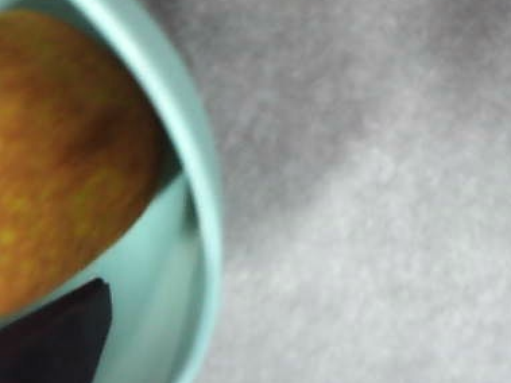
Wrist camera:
**Question:** Say how far the tool tip is from the brownish-orange fruit at (6,167). Use a full sentence.
**Answer:** The gap between the jaw tips and the brownish-orange fruit at (6,167) is about 6.6 centimetres.

**Question:** If I want the fingers aimed exactly at the mint-green bowl at (204,208), how do I shift them without going forward? Use a full sentence.
**Answer:** Aligning the claw with the mint-green bowl at (204,208) in the end effector's frame takes 2.1 centimetres to the left and 3.0 centimetres up.

**Question:** The mint-green bowl at (204,208) is how far from the camera? Use a full sentence.
**Answer:** The mint-green bowl at (204,208) has a depth from the camera of 9.3 centimetres.

